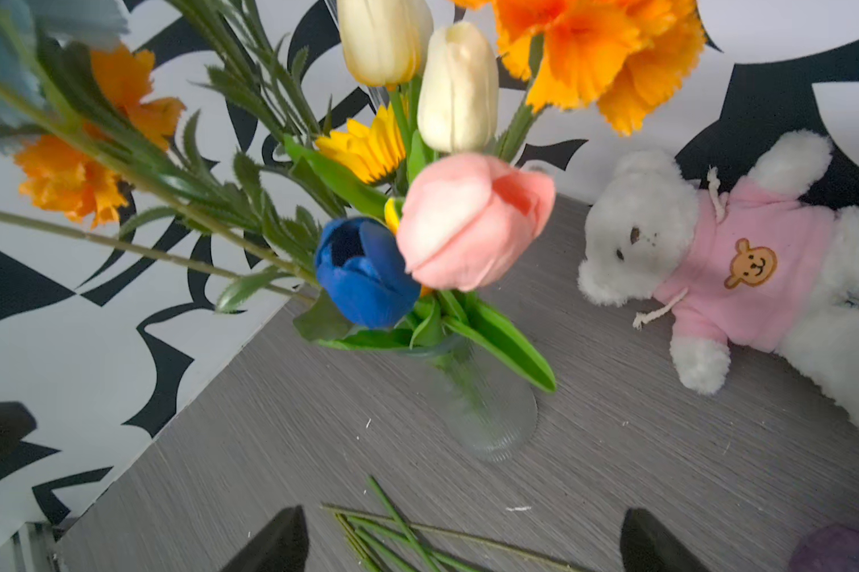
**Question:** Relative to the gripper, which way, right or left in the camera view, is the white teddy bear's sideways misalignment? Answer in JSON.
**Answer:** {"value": "right"}

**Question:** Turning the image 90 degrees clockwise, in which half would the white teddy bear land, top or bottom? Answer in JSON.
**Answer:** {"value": "bottom"}

